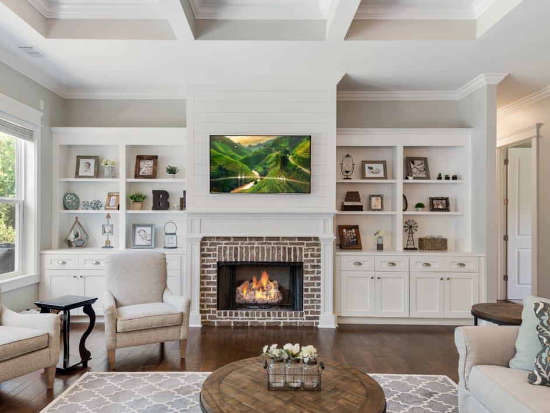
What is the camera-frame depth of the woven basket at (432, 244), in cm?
504.3
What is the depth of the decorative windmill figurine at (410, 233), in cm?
519.5
